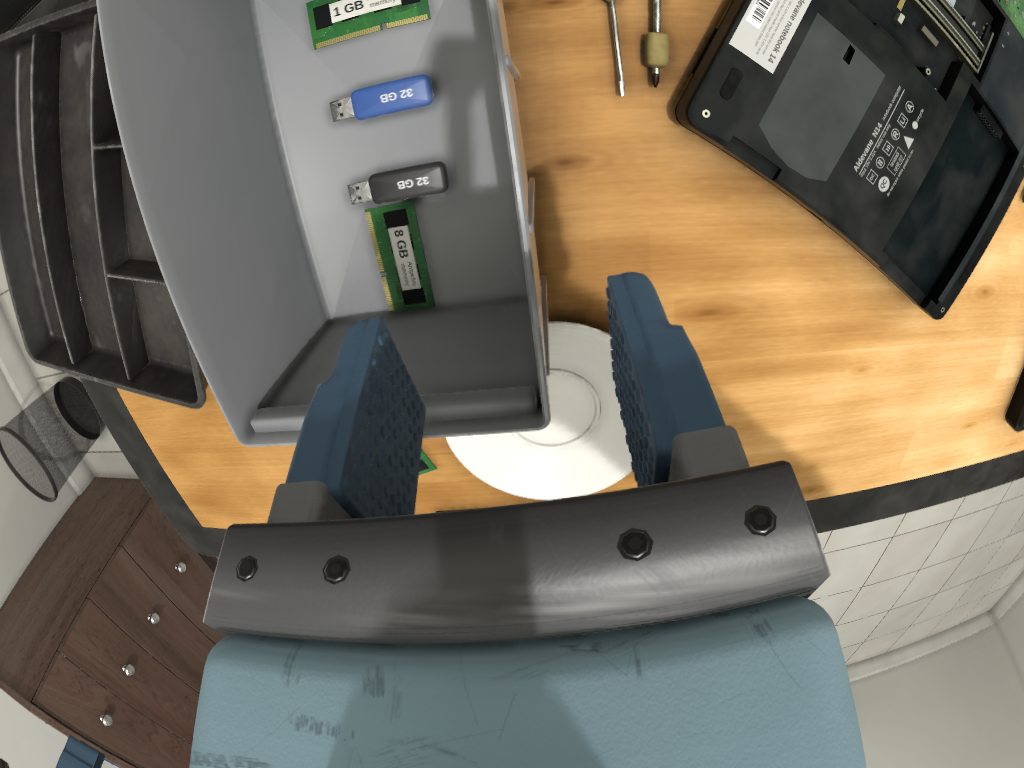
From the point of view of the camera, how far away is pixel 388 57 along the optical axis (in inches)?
8.45

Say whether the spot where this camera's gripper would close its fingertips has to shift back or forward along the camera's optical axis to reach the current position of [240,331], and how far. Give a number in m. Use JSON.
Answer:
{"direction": "forward", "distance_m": 0.081}

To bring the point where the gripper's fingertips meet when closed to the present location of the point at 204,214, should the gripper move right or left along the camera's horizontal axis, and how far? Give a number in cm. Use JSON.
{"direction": "left", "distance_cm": 13.9}

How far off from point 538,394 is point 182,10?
0.25m

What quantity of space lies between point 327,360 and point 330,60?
0.17 meters

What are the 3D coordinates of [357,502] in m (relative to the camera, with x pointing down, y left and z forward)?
(0.024, 0.031, 0.092)

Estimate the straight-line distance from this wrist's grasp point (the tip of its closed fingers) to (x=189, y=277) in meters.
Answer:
0.15

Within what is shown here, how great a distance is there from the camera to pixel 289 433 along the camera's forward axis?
210 millimetres

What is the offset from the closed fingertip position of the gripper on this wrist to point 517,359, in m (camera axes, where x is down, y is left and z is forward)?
(-0.002, -0.004, 0.104)

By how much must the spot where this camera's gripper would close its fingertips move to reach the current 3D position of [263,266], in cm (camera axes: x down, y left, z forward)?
(-5.4, 13.2, 10.1)

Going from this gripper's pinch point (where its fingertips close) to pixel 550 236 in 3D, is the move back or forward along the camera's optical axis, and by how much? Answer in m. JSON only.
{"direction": "forward", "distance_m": 0.142}

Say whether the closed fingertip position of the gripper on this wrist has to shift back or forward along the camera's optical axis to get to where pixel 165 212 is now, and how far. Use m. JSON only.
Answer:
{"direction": "forward", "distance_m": 0.026}

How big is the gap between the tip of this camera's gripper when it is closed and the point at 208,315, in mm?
148

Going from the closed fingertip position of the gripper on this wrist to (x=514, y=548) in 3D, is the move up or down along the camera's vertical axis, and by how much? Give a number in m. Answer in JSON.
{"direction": "down", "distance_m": 0.032}

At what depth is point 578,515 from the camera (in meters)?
0.07

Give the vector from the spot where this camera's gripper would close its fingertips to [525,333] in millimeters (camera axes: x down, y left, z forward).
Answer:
(-17, -9, 125)

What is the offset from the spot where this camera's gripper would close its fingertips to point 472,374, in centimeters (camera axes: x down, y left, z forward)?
(0.5, 1.7, 9.9)

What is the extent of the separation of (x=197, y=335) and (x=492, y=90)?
0.19m

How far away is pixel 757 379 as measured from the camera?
1.045 feet

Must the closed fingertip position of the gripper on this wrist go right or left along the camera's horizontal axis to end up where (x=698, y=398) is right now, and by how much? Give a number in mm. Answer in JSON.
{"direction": "right", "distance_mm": 35}
